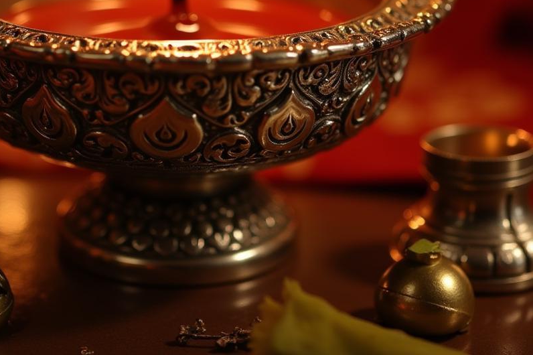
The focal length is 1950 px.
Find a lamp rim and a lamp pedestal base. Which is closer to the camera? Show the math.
Lamp rim: pixel (234, 55), depth: about 28.7 cm
Lamp pedestal base: pixel (177, 229), depth: about 32.5 cm
Comparison: 28.7 < 32.5
Closer: lamp rim
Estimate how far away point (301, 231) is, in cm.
34.4
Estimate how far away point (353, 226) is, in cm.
34.6
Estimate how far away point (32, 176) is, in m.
0.369
